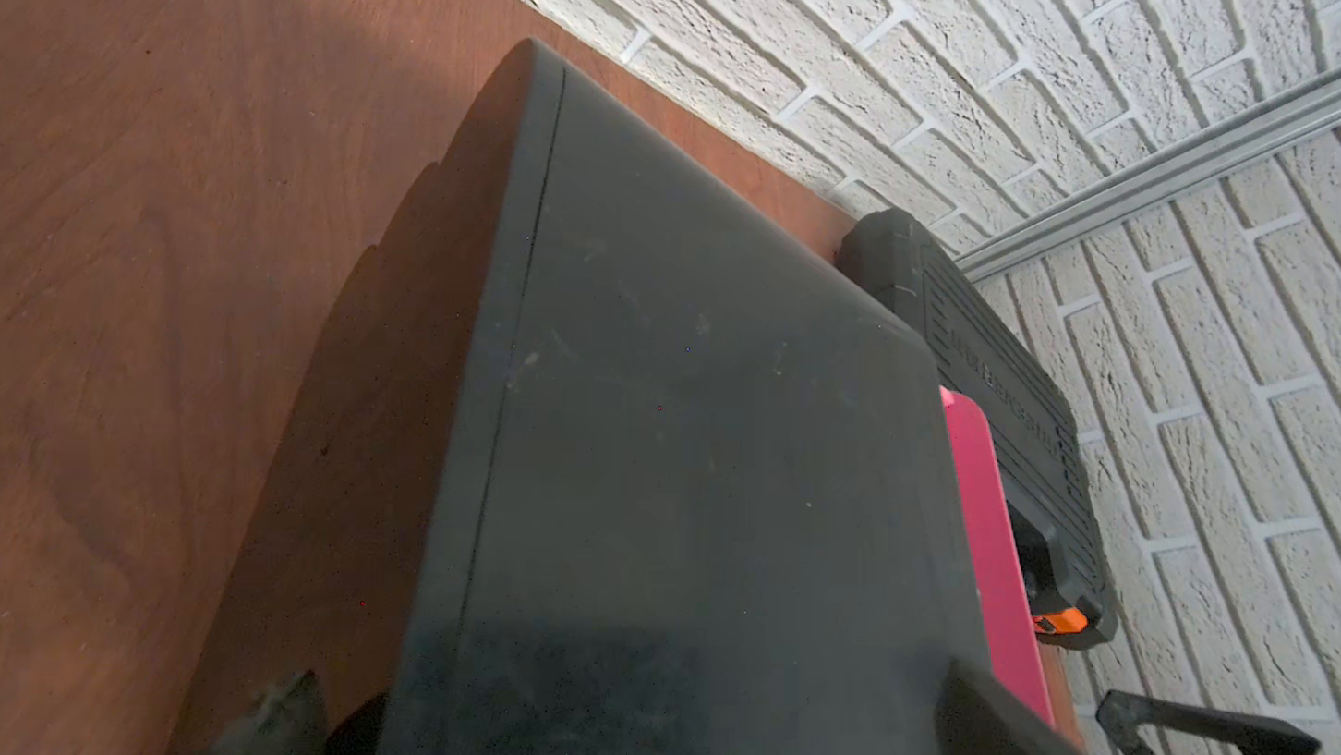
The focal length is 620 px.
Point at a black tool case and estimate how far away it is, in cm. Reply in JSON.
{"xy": [900, 264], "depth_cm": 55.2}
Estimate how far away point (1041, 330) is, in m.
0.79
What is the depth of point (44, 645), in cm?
19.3
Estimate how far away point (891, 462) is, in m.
0.19
